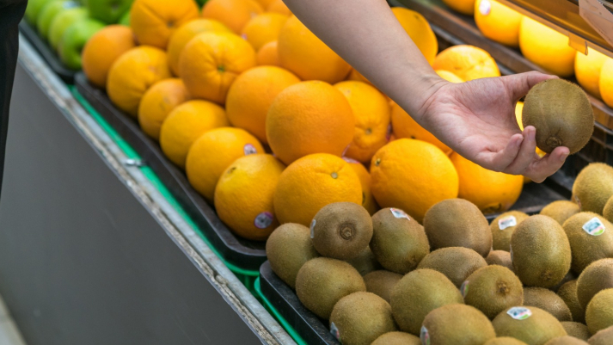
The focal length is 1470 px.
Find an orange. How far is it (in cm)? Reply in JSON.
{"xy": [309, 121], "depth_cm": 139.0}
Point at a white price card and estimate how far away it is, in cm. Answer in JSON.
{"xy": [603, 21], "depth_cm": 123.2}
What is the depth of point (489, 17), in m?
1.632
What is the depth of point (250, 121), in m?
1.501
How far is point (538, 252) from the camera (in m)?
1.205
